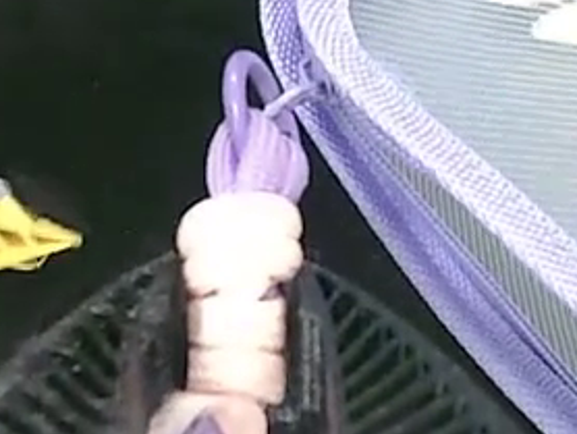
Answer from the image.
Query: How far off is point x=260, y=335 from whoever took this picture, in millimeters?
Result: 126
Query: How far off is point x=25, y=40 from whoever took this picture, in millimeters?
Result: 265
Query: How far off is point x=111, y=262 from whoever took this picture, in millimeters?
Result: 274
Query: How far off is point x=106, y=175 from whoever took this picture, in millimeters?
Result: 272
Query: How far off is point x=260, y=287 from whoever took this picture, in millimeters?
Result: 127
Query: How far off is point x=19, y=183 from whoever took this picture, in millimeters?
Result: 269
